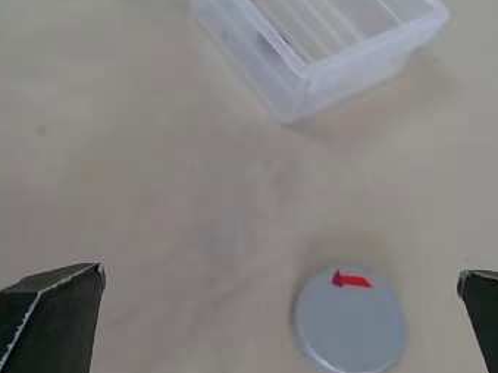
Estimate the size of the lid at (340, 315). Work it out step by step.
Actual size ≈ 5.0 cm
Edges: (299, 291), (401, 352)
Size in pixels = sqrt((401 - 299)^2 + (352 - 291)^2) = 119 px
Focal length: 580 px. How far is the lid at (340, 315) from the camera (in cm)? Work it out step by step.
Distance = focal length * actual size / size in pixels = 580 * 5.0 / 119 = 24.4 cm
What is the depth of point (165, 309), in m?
0.243
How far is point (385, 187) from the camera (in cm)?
29.8
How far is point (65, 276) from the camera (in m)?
0.089
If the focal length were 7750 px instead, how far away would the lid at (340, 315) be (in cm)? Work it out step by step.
Distance = focal length * actual size / size in pixels = 7750 * 5.0 / 119 = 325.6 cm
